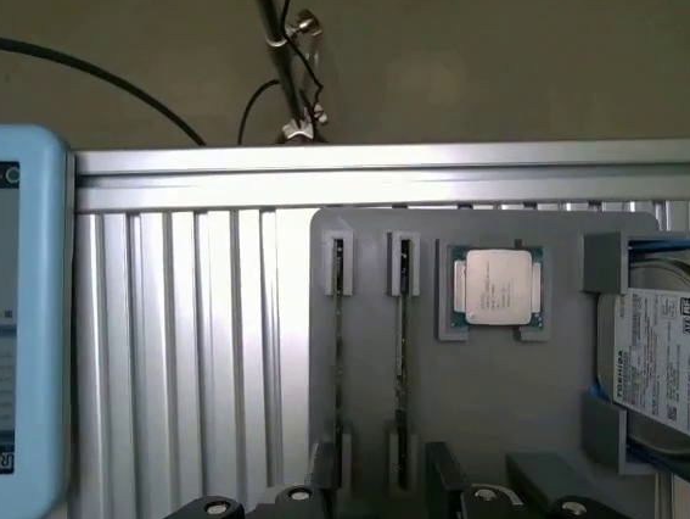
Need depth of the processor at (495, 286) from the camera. Approximately 268 millimeters
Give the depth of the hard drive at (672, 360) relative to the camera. Approximately 215 millimeters
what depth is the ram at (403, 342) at Approximately 274 millimeters
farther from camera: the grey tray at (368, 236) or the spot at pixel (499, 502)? The grey tray at (368, 236)
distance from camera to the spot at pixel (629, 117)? Approximately 1155 millimeters
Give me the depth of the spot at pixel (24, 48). Approximately 347 millimeters
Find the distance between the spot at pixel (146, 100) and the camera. Approximately 442 millimeters
